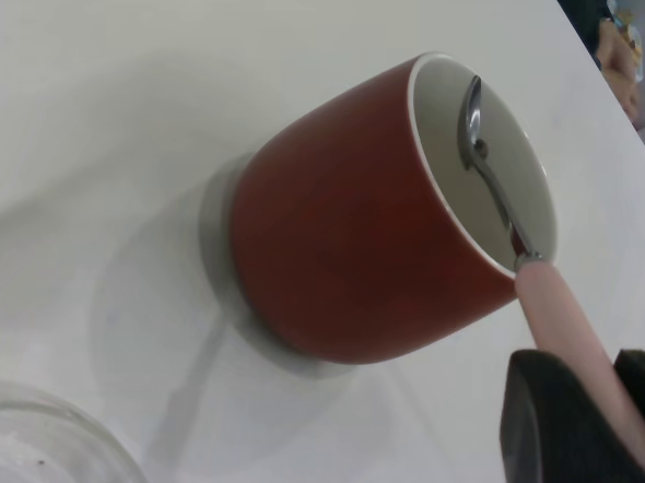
The point at (34, 402) or the spoon bowl at (472, 127): which one is nearer the camera?
(a) the spoon bowl at (472, 127) (b) the point at (34, 402)

(b)

The point at (554, 75) or the point at (253, 309): which one is nearer the camera?
(a) the point at (253, 309) (b) the point at (554, 75)

(a)

The point at (92, 136) or the point at (244, 137): which one is nearer the camera?
(a) the point at (92, 136) (b) the point at (244, 137)

(a)

Has the point at (237, 381) got more than 100 millimetres of space between it and the camera?
(a) No (b) Yes

(b)

Depth of the point at (91, 13) from the viewer?
(a) 118 millimetres (b) 245 millimetres

(b)

How far apart are the point at (244, 137) and the spoon bowl at (472, 127) in real space, point to point?
(a) 187 millimetres (b) 94 millimetres

(b)

Give an estimate of the distance between the point at (253, 309) and the point at (92, 136).
(a) 19 millimetres (b) 81 millimetres (c) 39 millimetres

(b)

